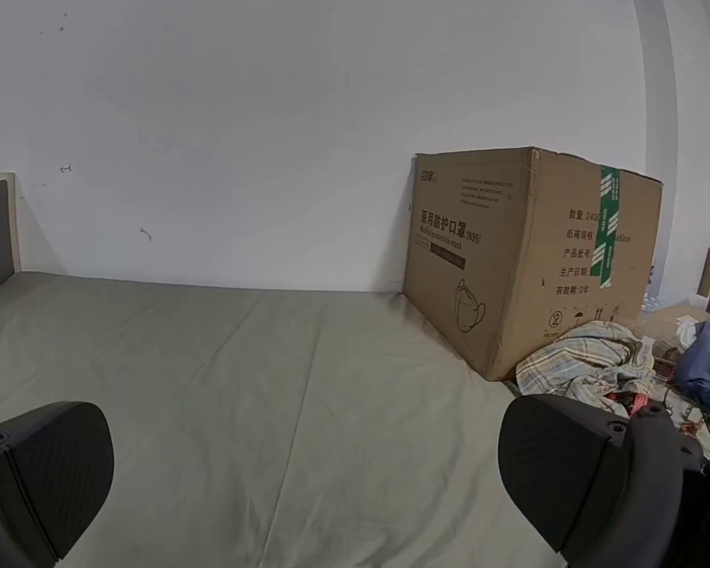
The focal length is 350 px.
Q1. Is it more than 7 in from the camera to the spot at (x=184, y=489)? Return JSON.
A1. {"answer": true}

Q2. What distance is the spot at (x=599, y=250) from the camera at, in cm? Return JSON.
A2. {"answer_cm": 69.0}

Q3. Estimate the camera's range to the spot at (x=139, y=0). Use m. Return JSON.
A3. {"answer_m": 0.751}

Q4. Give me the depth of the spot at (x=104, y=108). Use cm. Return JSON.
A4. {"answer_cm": 85.7}

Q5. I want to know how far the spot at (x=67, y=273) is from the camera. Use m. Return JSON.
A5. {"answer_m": 0.999}

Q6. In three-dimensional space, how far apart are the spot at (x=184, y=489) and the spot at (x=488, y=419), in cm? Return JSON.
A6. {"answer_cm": 50.8}

